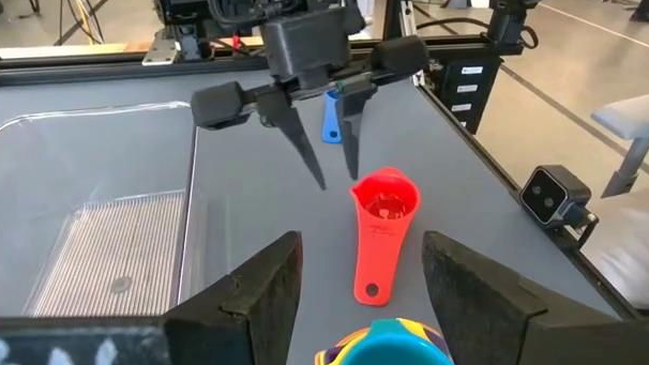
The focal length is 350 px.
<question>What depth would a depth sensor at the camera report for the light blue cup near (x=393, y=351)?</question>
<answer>About 7.1 in</answer>
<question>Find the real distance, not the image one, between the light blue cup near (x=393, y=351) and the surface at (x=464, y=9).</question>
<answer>About 165.5 in</answer>
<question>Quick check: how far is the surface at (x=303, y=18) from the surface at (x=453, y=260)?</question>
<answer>About 7.3 in</answer>
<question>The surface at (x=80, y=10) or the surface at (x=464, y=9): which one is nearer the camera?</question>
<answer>The surface at (x=80, y=10)</answer>
